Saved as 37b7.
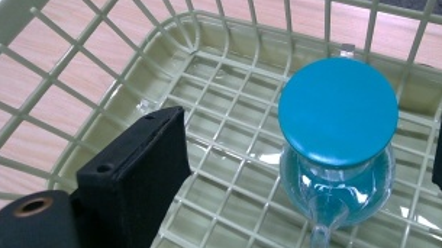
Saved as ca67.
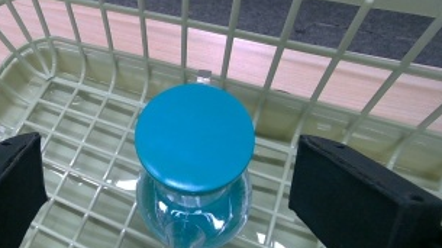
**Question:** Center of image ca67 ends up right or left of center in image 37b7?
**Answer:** Right.

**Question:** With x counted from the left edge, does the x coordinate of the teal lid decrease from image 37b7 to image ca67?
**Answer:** Yes.

